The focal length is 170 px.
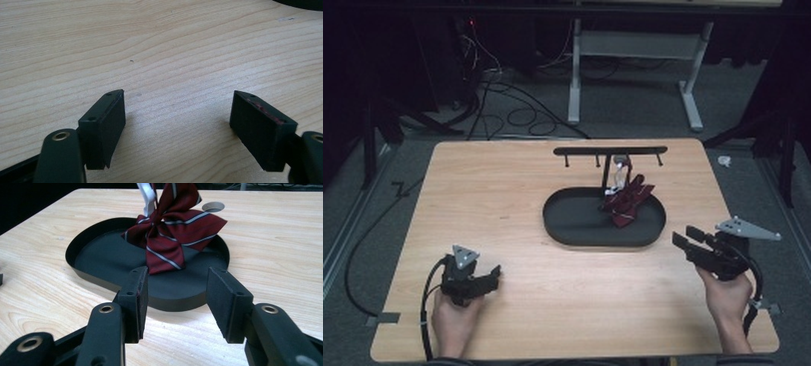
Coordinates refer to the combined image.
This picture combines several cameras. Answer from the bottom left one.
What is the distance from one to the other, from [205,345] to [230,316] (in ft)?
0.431

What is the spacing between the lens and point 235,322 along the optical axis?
0.077 metres

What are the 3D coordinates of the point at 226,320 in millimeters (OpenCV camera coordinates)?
(30, 21, 79)

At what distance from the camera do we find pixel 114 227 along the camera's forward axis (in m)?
0.384

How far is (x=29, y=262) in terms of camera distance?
373mm

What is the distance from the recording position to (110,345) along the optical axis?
52 mm

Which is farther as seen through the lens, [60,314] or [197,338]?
[60,314]

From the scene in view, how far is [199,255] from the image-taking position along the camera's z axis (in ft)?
0.922

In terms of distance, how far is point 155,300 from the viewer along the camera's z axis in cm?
21.5

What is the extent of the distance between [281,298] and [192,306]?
0.110 m

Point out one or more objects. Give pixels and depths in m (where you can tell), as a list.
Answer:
- bare desk [273,258]: 0.253 m
- bow tie [170,231]
- tray [95,258]: 0.333 m

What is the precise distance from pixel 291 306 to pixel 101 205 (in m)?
0.511

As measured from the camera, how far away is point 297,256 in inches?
9.77

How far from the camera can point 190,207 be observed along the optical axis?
0.233 meters

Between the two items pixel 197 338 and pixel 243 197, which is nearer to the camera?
pixel 197 338

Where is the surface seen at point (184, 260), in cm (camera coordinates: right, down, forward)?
(3.5, -2.3, 26.5)

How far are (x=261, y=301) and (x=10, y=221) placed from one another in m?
0.800

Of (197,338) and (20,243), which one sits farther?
(20,243)
